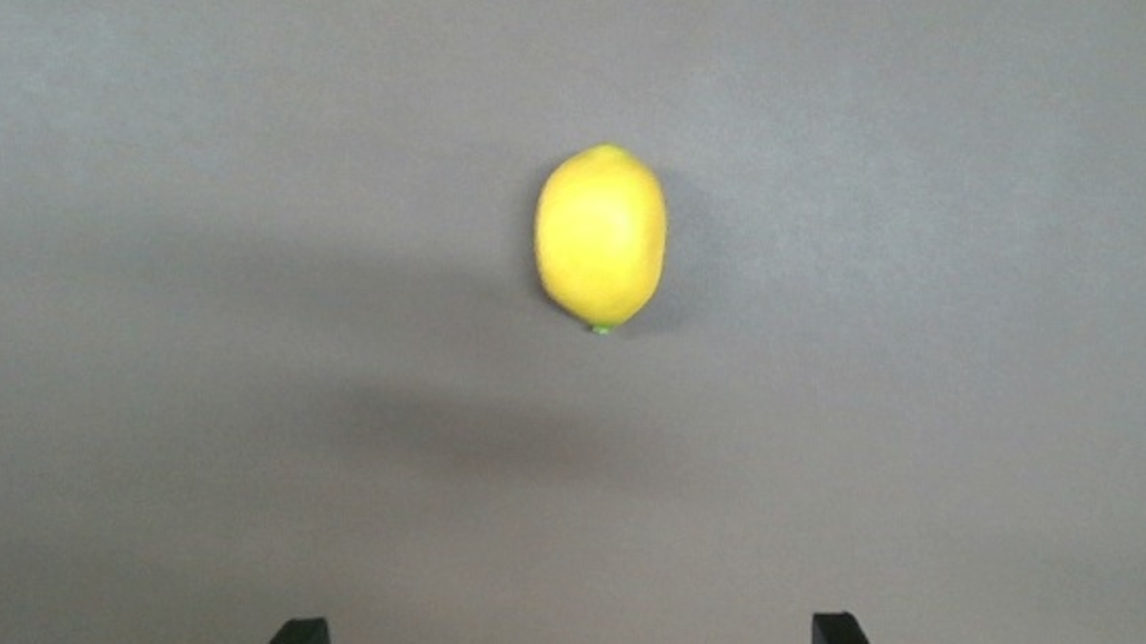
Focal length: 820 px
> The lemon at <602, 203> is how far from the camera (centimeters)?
Roughly 36.9 centimeters from the viewpoint.
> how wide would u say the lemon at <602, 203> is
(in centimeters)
Looks like 5.9 centimeters.
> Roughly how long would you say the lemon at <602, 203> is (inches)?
Around 3.4 inches, longest side.
